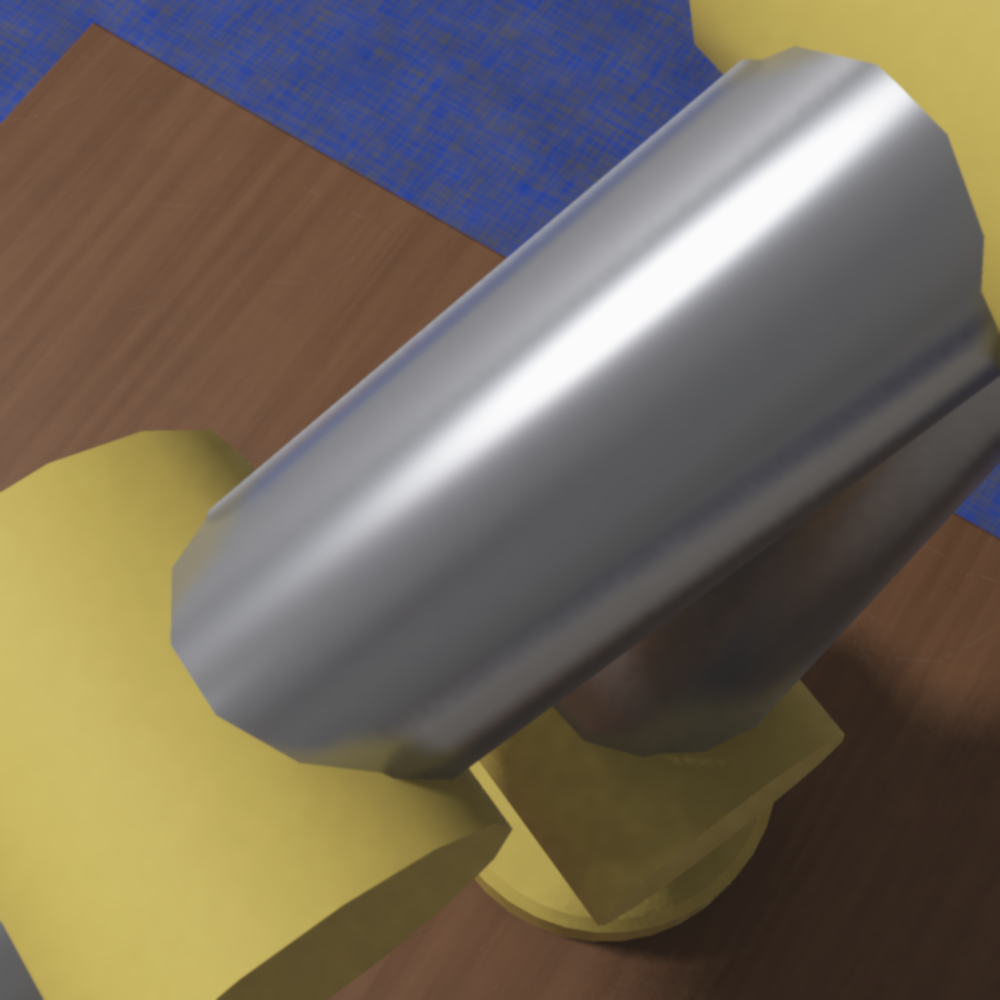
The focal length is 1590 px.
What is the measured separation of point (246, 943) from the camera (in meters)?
0.271

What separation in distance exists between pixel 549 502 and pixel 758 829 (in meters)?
0.324

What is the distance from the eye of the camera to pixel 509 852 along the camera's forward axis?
553 mm

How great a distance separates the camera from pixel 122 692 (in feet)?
0.941

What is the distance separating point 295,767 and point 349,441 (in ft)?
0.195

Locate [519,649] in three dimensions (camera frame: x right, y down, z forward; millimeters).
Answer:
(3, 26, 279)

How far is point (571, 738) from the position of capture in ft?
1.478

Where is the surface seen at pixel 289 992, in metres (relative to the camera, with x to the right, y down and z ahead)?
(-0.042, 0.097, 0.313)

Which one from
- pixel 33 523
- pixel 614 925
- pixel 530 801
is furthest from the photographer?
pixel 614 925

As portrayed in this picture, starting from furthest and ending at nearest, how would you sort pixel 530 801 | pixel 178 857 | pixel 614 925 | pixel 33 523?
pixel 614 925 > pixel 530 801 > pixel 33 523 > pixel 178 857

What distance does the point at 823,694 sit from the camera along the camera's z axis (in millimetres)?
610

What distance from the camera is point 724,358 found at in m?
0.257

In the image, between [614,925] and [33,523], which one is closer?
[33,523]

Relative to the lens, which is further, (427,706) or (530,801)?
(530,801)

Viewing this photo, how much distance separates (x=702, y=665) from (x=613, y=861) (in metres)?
0.082

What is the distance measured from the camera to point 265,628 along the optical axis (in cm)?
28.3

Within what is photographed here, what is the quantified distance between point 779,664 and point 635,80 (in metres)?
1.139

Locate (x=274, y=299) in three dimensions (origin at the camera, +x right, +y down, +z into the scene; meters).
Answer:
(-0.096, -0.085, 0.674)

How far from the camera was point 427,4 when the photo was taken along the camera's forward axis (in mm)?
1483

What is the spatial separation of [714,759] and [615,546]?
18.7cm

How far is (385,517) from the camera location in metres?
0.275

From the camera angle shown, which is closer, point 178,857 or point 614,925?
point 178,857
